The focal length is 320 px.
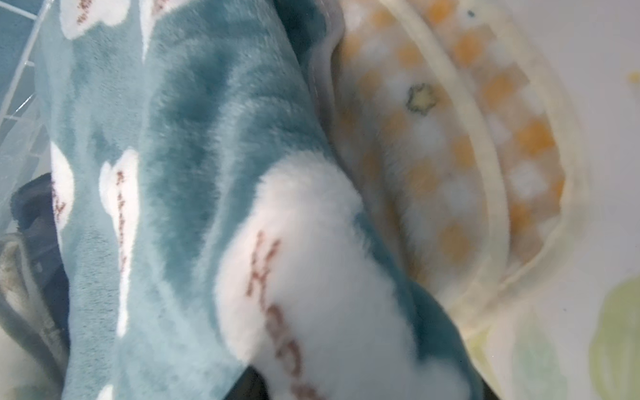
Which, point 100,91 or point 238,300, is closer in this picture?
point 238,300

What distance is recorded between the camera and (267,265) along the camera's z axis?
78 mm

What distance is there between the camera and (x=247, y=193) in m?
0.09

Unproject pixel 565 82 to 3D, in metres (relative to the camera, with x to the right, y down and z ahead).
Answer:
(0.104, -0.046, 0.125)

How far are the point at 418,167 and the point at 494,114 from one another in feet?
0.13

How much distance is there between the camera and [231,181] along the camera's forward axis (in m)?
0.10

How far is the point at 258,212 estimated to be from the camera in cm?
8.5

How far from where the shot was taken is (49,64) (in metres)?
0.22

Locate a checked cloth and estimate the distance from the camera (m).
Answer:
[441,117], 0.144 m

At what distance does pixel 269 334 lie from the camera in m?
0.07

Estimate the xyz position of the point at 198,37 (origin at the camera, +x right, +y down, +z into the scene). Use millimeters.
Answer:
(-46, -58, 124)

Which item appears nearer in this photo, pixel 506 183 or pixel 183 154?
pixel 183 154

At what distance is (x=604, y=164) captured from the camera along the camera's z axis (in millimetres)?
117

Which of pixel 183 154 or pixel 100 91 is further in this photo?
pixel 100 91

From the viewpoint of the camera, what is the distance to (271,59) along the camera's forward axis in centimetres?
11.5

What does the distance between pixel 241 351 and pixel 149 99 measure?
91mm

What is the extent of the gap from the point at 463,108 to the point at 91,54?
204mm

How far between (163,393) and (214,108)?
91mm
